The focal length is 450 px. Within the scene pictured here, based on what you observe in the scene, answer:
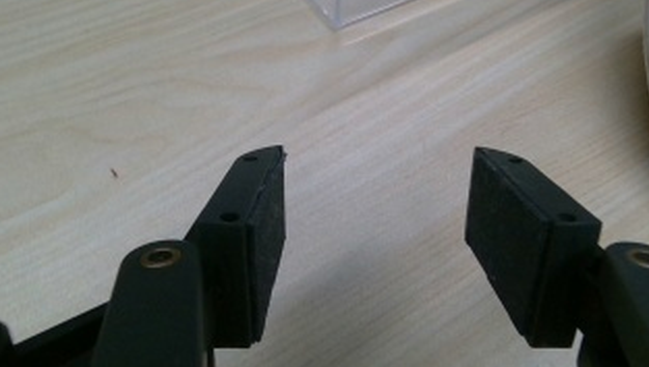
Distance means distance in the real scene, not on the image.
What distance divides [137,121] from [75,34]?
0.166ft

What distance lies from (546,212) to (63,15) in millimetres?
187

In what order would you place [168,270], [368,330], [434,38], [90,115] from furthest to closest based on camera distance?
[434,38] > [90,115] > [368,330] > [168,270]

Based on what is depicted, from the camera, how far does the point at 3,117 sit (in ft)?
0.508

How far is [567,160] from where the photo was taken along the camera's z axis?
15.1 cm

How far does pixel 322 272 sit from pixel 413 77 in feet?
0.270

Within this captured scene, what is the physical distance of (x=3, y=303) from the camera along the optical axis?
12.5cm

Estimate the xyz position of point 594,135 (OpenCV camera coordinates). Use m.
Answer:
(0.097, -0.017, 0.156)

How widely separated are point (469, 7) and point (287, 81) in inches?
3.41

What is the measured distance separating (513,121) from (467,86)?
21 millimetres

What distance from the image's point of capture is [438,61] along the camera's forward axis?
0.171 meters

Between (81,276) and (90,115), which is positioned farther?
(90,115)

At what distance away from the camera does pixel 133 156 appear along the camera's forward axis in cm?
14.9

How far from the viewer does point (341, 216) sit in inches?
5.48

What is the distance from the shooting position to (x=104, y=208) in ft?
0.458

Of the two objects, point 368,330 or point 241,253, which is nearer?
point 241,253

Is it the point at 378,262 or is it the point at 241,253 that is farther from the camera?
the point at 378,262

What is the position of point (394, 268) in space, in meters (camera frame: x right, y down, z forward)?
(0.021, 0.025, 0.132)

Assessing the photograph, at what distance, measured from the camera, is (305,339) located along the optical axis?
12.2 cm

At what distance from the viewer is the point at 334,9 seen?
168mm

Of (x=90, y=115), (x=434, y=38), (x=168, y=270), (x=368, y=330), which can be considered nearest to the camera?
(x=168, y=270)

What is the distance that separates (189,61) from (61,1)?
62 millimetres

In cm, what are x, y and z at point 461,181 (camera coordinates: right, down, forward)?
(4.5, -0.1, 14.6)
